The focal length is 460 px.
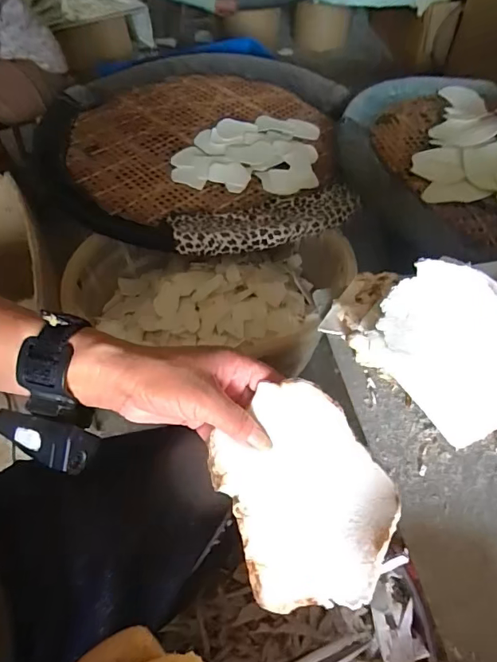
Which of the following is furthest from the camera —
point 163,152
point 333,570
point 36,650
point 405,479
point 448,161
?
point 163,152

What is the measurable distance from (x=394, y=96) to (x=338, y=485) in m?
1.390

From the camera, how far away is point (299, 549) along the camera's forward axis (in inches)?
11.88

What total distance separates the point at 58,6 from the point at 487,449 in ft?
7.900

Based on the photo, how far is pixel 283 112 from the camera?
4.396ft

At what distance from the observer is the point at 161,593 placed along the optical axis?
395 millimetres

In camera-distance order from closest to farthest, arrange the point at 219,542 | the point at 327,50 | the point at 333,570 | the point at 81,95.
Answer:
the point at 333,570 < the point at 219,542 < the point at 81,95 < the point at 327,50

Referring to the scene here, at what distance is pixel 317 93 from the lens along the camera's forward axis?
54.06 inches

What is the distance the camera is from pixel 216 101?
1.381 meters

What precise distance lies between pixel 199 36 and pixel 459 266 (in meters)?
2.572

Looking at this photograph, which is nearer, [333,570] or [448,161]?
[333,570]

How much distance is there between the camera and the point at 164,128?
4.226ft

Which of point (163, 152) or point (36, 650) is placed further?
point (163, 152)

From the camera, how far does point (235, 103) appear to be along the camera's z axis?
135.5 centimetres

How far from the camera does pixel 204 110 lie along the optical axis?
4.516 ft

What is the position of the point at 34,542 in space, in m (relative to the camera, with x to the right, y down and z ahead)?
(-0.178, 0.176, 0.379)

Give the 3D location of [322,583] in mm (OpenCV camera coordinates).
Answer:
(47, 162, 292)

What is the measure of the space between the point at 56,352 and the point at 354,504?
22.0 centimetres

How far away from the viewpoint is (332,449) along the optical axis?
1.028ft

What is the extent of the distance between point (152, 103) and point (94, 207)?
1.648 ft

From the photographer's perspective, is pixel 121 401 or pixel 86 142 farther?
pixel 86 142

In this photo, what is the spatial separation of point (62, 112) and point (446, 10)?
1.527 metres

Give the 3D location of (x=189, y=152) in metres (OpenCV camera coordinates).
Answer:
(-0.152, -0.465, 1.185)
